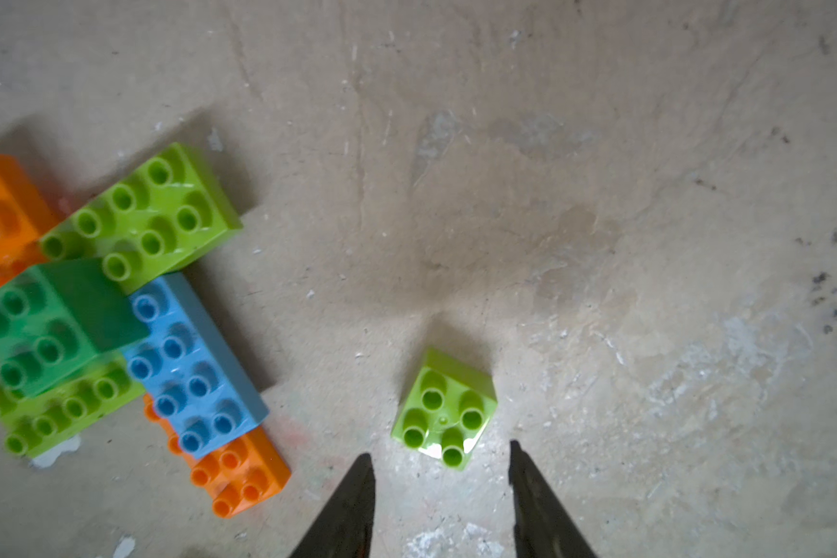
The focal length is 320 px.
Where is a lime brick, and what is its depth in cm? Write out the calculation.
Pixel: (449, 405)
Opposite edges: (409, 392), (484, 428)
Apparent size = sqrt((484 - 409)**2 + (428 - 392)**2) = 83 px
Physical size ~ 3.0 cm
Distance from the camera = focal length * physical size / apparent size = 320 * 3.0 / 83 = 11.6 cm
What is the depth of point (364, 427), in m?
0.15
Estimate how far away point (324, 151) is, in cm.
12.7
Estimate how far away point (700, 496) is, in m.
0.15
